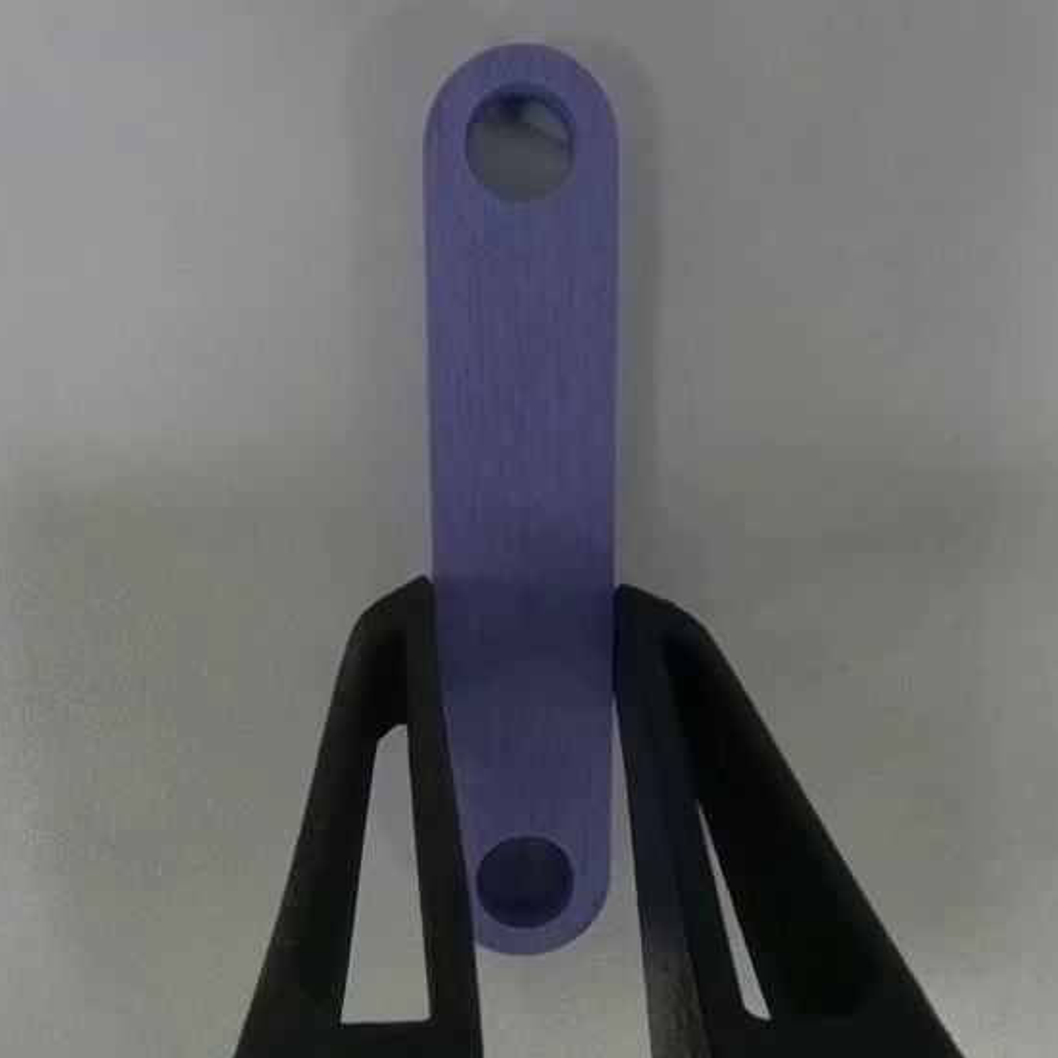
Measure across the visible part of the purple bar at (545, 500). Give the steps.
Actual span ≈ 1.7 cm
Edge pixels: (432, 500), (615, 500)
Apparent span = 615 - 432 = 183 px
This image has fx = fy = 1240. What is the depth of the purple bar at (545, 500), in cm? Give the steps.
Distance = focal length · actual span / apparent span = 1240 · 1.7 / 183 = 11.5 cm
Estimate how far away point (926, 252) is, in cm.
12.3
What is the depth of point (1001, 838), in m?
0.136
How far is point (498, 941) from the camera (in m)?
0.123
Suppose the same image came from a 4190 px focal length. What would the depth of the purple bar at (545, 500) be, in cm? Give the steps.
Distance = focal length · actual span / apparent span = 4190 · 1.7 / 183 = 38.9 cm
